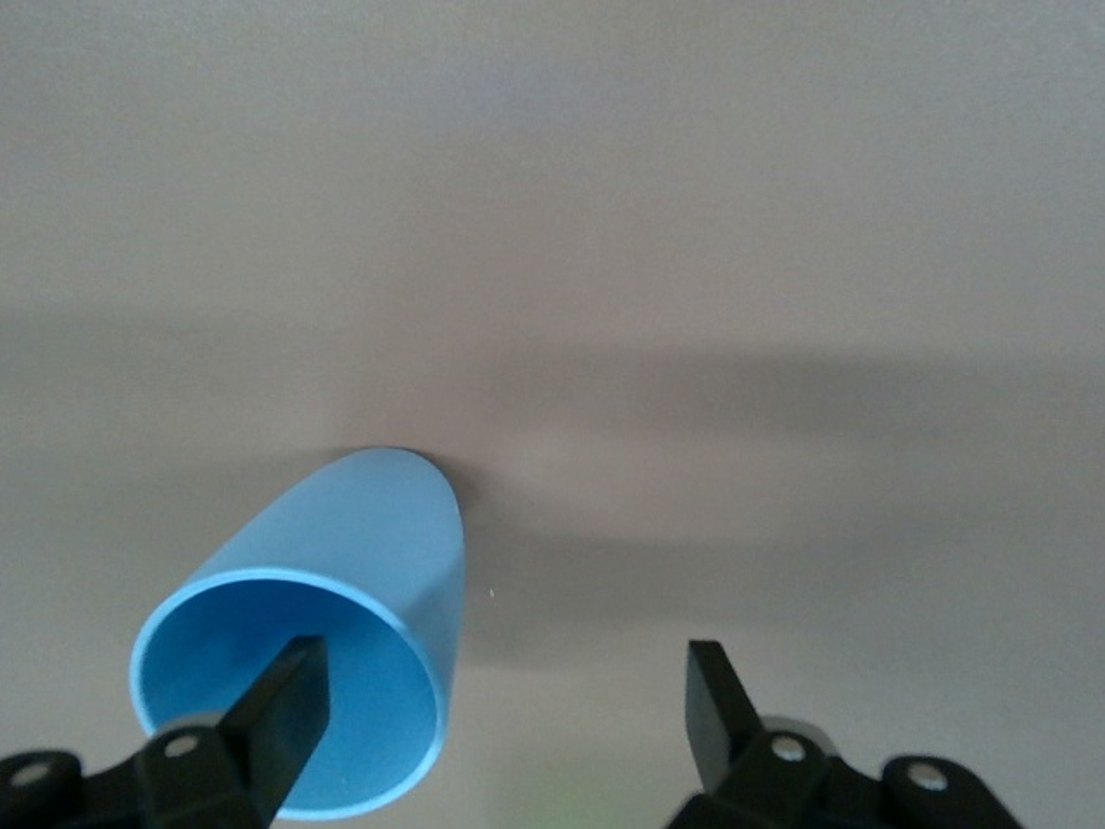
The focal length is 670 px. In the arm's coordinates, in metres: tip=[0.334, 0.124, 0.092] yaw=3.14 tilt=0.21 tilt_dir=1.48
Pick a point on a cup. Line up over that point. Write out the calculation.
Cup: pixel (353, 569)
Going straight down, the gripper lands at: (530, 491)
Offset right in the image ≈ -0.038 m
Offset up in the image ≈ 0.022 m (measured parallel to the ground, though from here the point appears below the landing spot)
Image right, in the arm's axes = (cos(yaw), sin(yaw)) = (cos(3.14), sin(3.14)) = (-1.000, 0.002)
Image up, in the arm's axes = (-sin(yaw), cos(yaw)) = (-0.002, -1.000)
Move = offset right * image right + offset up * image up = -0.038 * (-1.000, 0.002) + 0.022 * (-0.002, -1.000) = (0.038, -0.022) m
Target = tip + move = (0.334, 0.124) + (0.038, -0.022) = (0.372, 0.102) m
Distance to move = sqrt(0.038^2 + (-0.022)^2) = 0.044 m
Lined up before moving (within 0.02 m)? 0.044 >= 0.02, so no
